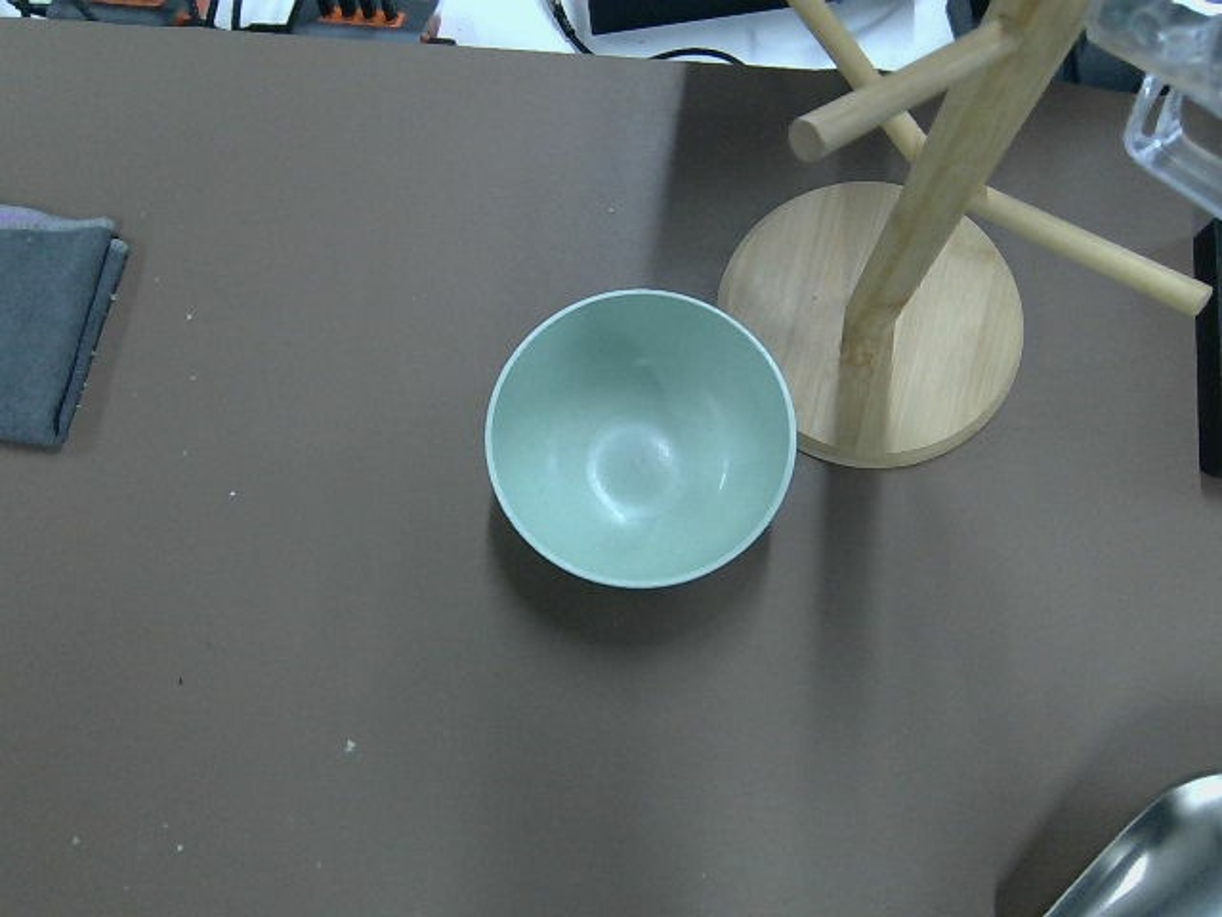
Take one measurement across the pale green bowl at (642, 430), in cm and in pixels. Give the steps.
True size ≈ 13.4 cm
Edge pixels: (485, 439), (795, 439)
Size in pixels = 795 − 485 = 310 px
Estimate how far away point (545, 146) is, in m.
0.489
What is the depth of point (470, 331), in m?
0.462
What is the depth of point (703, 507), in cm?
41.3
